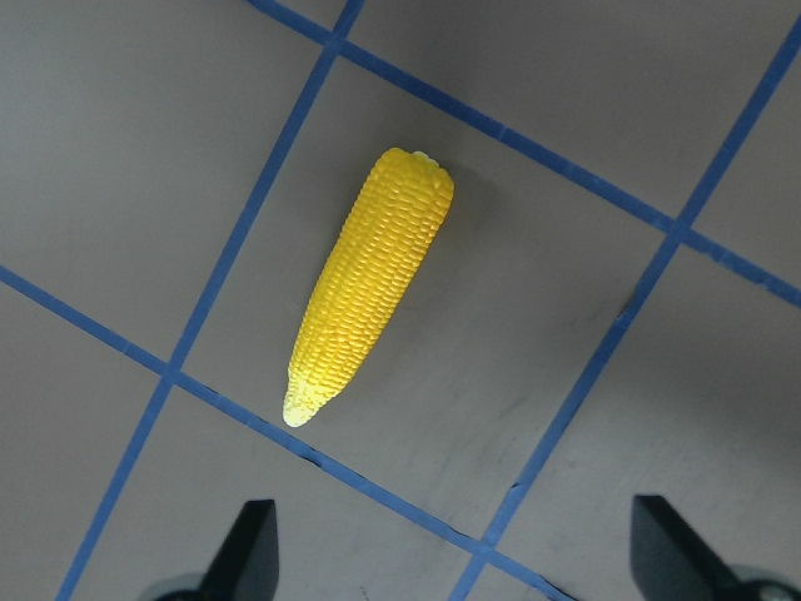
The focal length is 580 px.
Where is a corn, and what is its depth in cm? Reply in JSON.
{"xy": [393, 222], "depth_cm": 31.7}
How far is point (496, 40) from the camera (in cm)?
34.5
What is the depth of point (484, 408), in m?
0.370
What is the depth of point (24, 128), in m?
0.379
